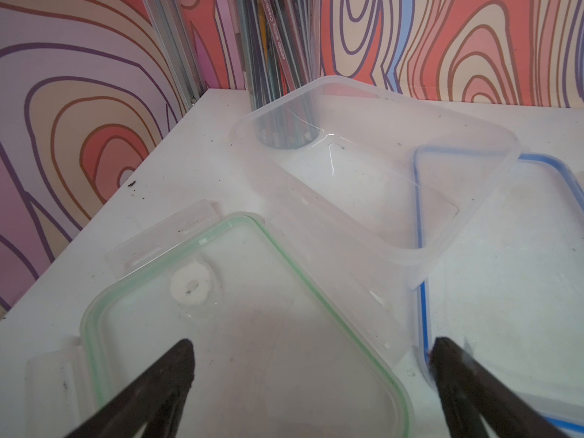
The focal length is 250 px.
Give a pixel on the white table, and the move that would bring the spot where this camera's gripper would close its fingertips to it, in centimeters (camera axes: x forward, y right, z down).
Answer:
(196, 159), offset (20.4, -12.0, -11.5)

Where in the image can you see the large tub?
(373,178)

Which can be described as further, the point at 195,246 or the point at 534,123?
the point at 534,123

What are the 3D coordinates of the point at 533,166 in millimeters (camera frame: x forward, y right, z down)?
(245, 266, -54)

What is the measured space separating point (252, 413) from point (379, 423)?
0.072 metres

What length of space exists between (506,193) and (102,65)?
0.459m

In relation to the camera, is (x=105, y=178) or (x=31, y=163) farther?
(x=105, y=178)

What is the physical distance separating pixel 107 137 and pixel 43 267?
0.151 meters

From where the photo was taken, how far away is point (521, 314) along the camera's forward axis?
157mm

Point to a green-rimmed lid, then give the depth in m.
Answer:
[245, 322], 0.176 m

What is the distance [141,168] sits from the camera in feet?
0.969

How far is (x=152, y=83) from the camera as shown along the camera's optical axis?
0.373 metres

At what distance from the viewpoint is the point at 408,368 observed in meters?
0.147

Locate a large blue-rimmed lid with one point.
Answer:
[529, 287]

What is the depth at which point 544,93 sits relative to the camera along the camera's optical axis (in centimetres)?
33.8

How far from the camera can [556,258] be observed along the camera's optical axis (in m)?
0.178

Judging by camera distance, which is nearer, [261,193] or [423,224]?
[423,224]

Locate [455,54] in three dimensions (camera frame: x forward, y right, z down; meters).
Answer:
(0.333, 0.240, -0.225)

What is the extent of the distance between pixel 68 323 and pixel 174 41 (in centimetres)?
37.7

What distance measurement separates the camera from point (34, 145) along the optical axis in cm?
25.2

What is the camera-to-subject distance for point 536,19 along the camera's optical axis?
0.945 feet
